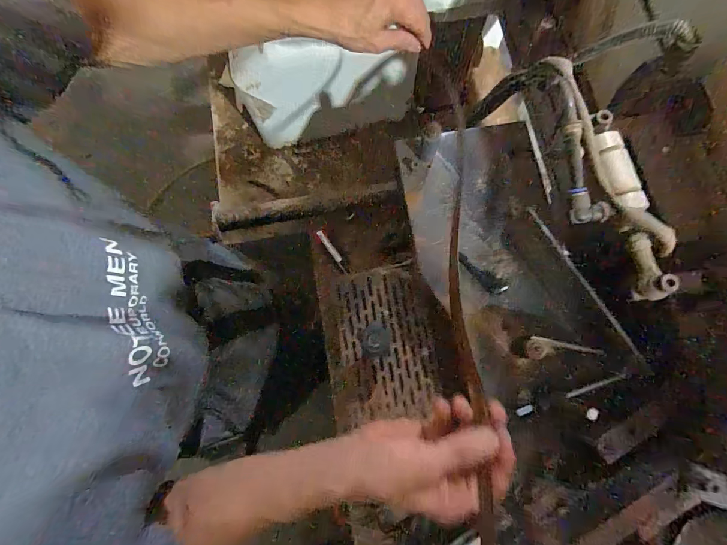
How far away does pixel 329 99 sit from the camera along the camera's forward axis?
708mm

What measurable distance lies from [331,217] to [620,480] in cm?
60.8

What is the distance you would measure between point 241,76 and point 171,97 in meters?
1.01

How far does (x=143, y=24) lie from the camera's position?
353mm

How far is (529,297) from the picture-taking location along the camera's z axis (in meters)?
0.43

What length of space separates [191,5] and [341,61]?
33.5 cm

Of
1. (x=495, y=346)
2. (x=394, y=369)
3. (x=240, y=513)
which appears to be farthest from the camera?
(x=394, y=369)

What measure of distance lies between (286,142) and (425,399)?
2.143 ft

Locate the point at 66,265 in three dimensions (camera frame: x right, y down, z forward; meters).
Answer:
(-0.202, -0.005, 0.238)

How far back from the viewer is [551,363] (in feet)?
1.36

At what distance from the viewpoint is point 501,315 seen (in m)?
0.44

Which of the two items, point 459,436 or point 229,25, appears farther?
point 229,25

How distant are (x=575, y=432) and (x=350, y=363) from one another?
0.28 m

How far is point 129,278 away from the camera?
0.948 feet

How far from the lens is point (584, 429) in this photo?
37.6cm

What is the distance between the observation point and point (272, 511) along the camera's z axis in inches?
12.17

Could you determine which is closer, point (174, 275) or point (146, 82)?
point (174, 275)

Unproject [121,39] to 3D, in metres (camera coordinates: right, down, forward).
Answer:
(-0.250, -0.241, 0.362)

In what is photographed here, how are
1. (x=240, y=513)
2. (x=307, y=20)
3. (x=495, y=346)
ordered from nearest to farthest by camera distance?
(x=240, y=513)
(x=307, y=20)
(x=495, y=346)

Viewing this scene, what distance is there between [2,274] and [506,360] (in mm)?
458

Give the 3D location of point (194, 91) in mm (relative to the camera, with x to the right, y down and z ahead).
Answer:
(-686, -736, 1423)

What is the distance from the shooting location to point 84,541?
21.2 cm

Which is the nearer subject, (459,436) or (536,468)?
(459,436)
